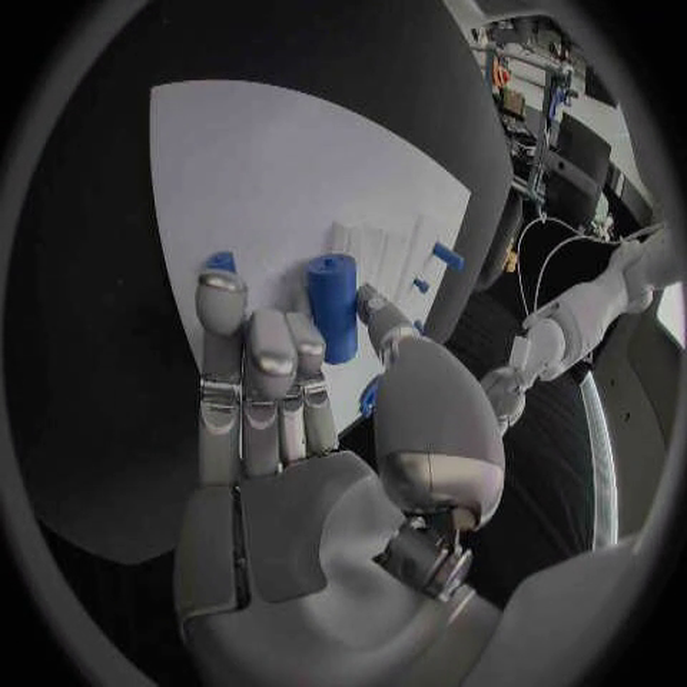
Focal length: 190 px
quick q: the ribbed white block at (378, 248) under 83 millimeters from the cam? No
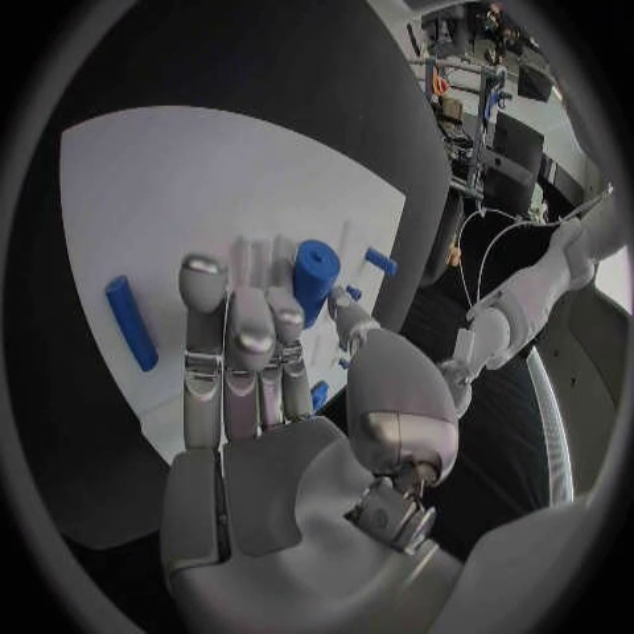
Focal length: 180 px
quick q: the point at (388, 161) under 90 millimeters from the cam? No
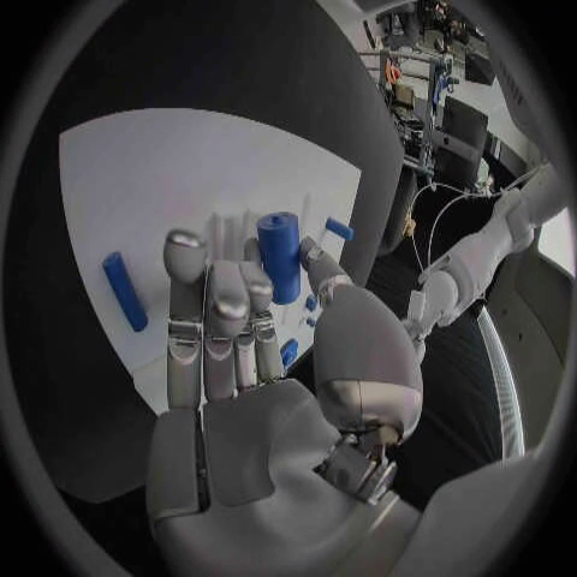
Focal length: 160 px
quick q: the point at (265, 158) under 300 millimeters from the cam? Yes
